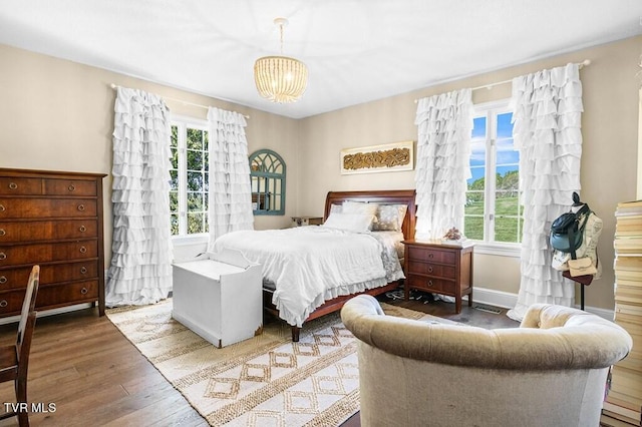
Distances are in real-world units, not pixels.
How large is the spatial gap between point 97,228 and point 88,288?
62cm

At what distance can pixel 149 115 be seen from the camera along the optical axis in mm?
4031

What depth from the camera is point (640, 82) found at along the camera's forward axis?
291 cm

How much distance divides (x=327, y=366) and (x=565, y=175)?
2893 mm

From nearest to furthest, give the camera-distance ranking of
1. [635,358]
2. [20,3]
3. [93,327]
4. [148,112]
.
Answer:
[635,358] < [20,3] < [93,327] < [148,112]

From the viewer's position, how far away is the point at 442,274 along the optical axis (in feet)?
12.0

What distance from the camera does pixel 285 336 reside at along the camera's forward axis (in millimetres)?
2932

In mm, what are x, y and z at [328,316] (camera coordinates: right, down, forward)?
(80, 1091, 3455)

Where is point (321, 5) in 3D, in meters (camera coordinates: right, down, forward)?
(0.00, -1.62, 2.54)

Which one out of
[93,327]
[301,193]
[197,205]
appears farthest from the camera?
[301,193]

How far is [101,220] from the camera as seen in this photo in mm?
3371

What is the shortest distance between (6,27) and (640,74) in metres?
5.64

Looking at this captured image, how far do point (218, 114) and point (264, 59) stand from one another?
2327 mm

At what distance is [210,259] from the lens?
139 inches

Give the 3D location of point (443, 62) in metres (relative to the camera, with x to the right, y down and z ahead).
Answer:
(1.36, -1.68, 3.62)

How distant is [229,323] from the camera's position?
8.93 ft

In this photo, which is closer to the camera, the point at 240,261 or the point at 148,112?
the point at 240,261

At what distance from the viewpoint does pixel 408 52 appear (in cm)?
338

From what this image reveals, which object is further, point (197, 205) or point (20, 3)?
point (197, 205)

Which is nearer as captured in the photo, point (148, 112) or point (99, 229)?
point (99, 229)

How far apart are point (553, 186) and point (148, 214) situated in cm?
451

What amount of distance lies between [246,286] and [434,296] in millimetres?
2524

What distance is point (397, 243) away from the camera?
4.13 metres
